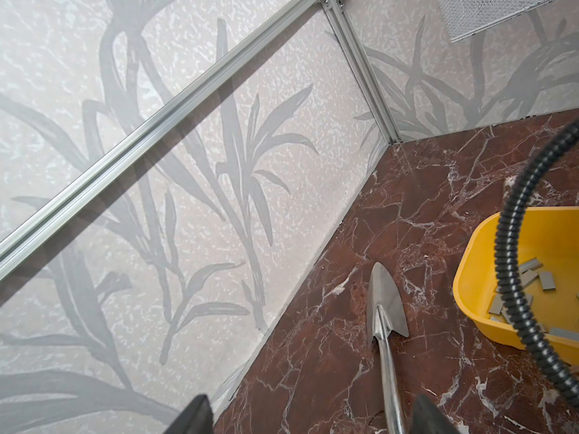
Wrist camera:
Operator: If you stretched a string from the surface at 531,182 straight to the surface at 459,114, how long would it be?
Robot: 0.732 m.
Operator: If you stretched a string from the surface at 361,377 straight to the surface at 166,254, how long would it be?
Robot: 0.360 m.
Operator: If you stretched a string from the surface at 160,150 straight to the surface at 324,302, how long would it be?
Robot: 0.375 m.
